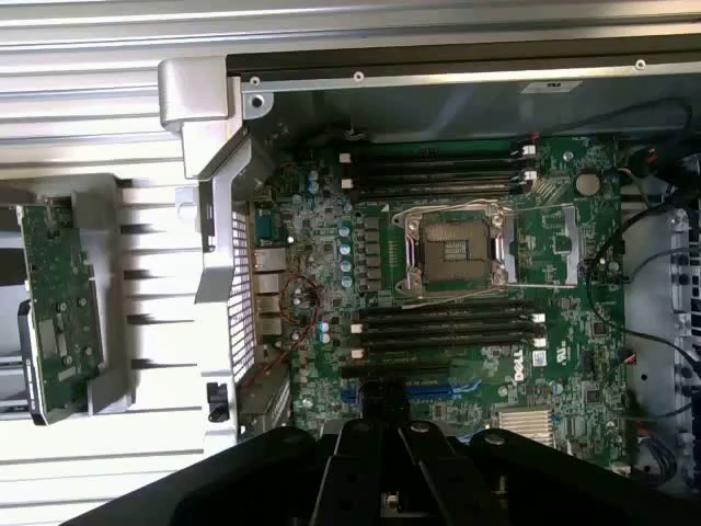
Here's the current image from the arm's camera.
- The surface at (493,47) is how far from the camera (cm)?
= 21.3
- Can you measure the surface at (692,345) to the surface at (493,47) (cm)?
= 30.4
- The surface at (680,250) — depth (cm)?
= 34.5
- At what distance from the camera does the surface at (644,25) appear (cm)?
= 36.7
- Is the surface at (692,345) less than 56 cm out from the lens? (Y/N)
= Y
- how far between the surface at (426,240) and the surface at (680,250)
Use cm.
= 20.5
